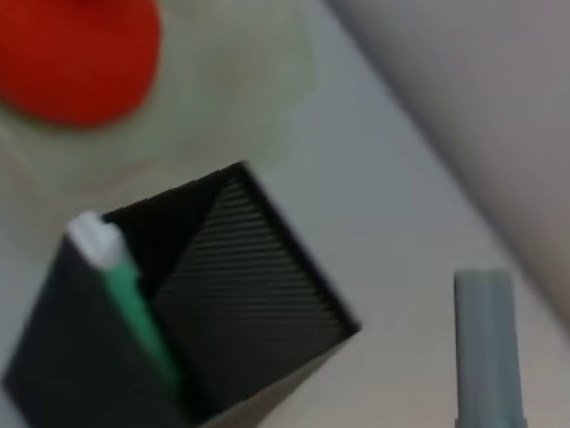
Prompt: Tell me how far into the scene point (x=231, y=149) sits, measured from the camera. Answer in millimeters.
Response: 434mm, roughly.

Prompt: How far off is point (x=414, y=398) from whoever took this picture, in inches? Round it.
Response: It's 17in away.

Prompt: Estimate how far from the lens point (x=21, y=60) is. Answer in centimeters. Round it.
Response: 39cm or so.

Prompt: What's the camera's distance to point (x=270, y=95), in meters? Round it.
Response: Roughly 0.44m.

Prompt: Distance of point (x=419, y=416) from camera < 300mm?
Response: Nope

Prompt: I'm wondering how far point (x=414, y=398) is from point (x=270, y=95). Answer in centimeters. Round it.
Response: approx 16cm

